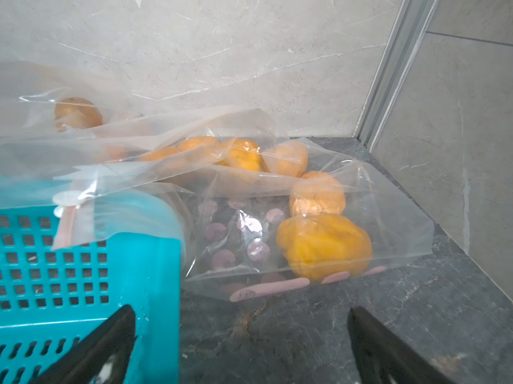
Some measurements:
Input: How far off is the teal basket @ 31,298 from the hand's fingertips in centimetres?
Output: 17.4 cm
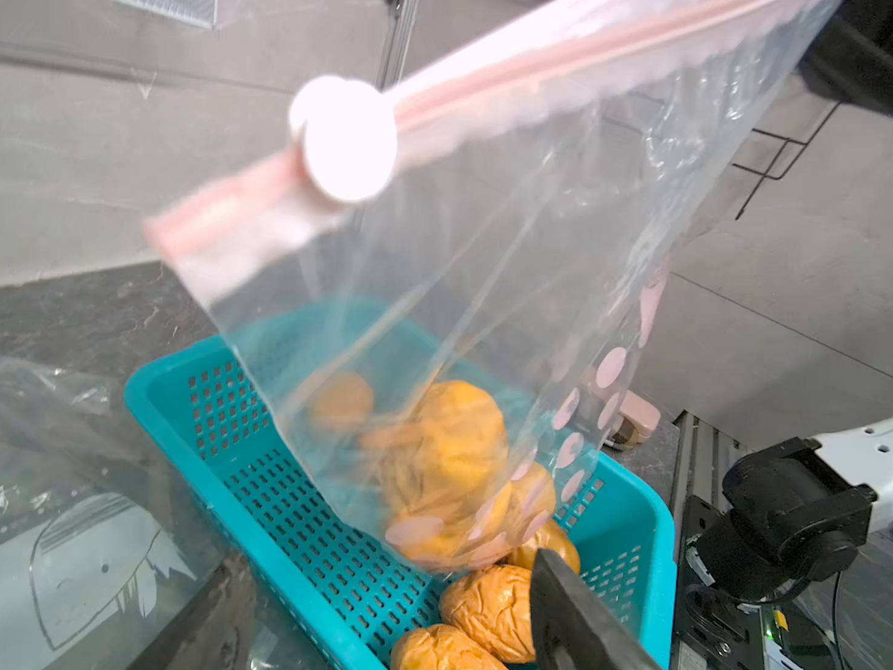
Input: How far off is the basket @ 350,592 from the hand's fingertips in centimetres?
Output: 24.8 cm
